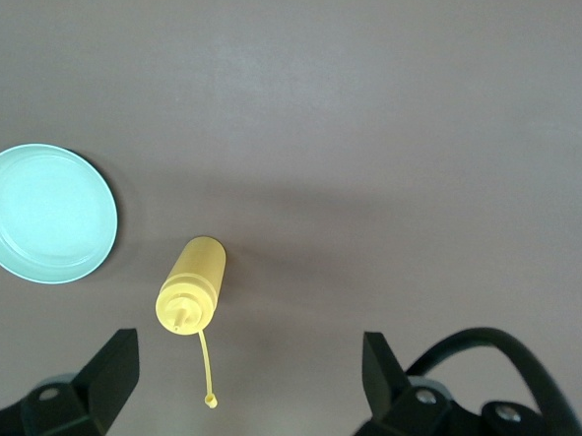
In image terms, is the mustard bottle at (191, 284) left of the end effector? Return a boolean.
True

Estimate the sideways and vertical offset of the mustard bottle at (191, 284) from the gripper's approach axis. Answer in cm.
Left: 8.1 cm, down: 5.9 cm.

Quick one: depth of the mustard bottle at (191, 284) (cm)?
~41.1 cm.

